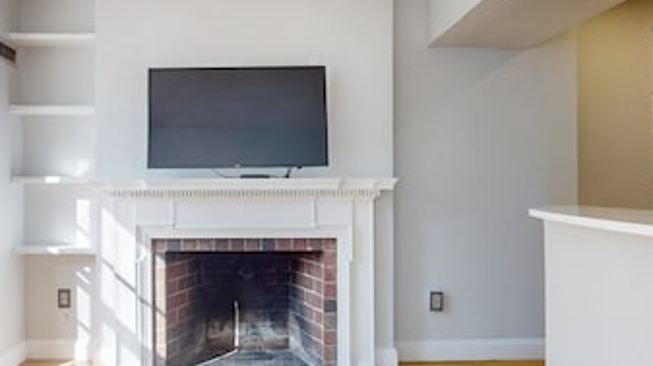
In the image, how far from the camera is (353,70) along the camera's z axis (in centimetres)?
368

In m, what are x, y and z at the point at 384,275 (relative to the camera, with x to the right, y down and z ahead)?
(0.35, 0.58, 3.77)

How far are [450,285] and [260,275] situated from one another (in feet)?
4.05

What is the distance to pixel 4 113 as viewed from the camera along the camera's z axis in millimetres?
3358

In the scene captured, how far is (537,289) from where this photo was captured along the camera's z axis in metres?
4.05

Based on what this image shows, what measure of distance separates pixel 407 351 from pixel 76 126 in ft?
8.45

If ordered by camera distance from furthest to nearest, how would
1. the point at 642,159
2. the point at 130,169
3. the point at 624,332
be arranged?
the point at 642,159 > the point at 130,169 > the point at 624,332

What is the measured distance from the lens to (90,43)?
3.60 metres

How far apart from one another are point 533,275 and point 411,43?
5.60 feet

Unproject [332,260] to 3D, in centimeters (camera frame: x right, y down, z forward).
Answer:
(2, 47, 358)

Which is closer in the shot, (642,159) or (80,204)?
(80,204)

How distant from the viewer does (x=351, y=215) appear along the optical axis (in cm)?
358

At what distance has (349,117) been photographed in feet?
12.1

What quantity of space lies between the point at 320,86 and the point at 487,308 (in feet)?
5.96

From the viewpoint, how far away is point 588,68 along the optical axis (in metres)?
4.37

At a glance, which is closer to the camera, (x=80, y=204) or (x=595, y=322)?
(x=595, y=322)

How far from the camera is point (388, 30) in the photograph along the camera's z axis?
3.70 metres

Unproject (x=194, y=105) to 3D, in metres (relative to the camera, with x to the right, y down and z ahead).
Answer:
(-0.78, -0.45, 3.41)

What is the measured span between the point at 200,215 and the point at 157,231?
27 centimetres

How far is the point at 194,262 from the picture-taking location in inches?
145

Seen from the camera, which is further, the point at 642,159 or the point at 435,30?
the point at 642,159

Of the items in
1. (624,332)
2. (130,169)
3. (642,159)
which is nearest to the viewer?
(624,332)

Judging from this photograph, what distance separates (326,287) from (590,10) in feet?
6.78
